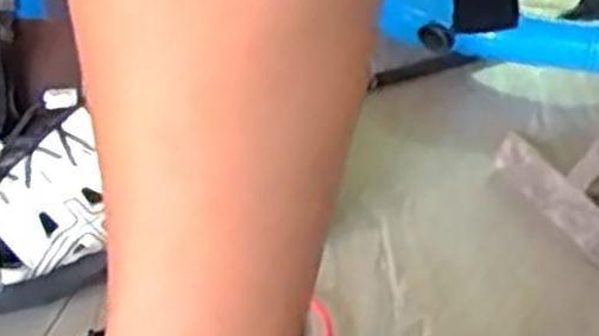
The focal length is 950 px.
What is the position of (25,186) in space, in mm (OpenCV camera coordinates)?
(-156, 11, 532)

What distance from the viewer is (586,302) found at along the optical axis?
57.7 cm

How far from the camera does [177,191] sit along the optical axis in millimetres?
279

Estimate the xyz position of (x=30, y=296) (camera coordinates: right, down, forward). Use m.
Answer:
(-0.160, 0.076, 0.558)

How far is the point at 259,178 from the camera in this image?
0.279m

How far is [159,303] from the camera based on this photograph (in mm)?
296

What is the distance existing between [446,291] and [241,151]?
33.4 centimetres

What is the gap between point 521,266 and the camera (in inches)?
23.66

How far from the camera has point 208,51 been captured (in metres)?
0.259

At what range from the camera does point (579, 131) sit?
2.330 ft

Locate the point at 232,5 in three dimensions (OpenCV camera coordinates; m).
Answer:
(-0.018, -0.044, 0.255)

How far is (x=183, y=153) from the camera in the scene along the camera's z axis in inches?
10.75

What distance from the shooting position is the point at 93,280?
0.576m
